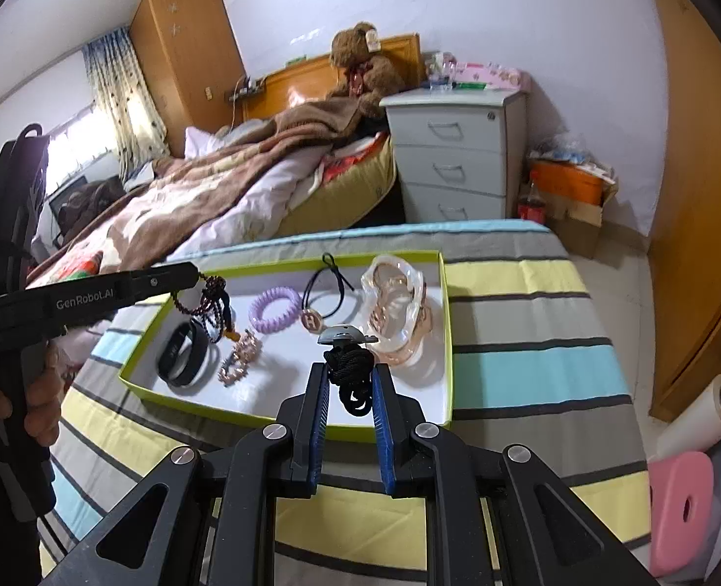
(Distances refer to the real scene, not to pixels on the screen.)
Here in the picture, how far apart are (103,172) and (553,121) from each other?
120.66 inches

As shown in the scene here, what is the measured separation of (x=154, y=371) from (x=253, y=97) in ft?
6.927

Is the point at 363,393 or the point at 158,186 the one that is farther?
the point at 158,186

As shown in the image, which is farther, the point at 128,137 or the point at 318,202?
the point at 128,137

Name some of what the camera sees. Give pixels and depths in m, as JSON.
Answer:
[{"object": "green-rimmed tray", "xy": [448, 361], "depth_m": 0.171}]

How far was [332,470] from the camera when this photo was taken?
0.160m

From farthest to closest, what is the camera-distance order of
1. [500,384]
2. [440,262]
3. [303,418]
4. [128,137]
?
[128,137]
[440,262]
[500,384]
[303,418]

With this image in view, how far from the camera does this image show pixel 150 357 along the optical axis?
0.244 m

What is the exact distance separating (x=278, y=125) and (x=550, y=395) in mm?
1281

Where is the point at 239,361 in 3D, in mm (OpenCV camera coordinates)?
(-101, 58, 235)

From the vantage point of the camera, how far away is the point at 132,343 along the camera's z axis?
11.37 inches

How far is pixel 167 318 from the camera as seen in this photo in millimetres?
274

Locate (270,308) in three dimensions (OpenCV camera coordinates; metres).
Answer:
(-0.085, 0.014, 0.280)

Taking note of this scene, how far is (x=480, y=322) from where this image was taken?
8.75 inches

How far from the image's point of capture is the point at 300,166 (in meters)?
0.814

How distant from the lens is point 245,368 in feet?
0.749

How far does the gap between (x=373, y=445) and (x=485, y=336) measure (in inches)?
4.46

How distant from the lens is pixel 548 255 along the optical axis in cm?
26.0
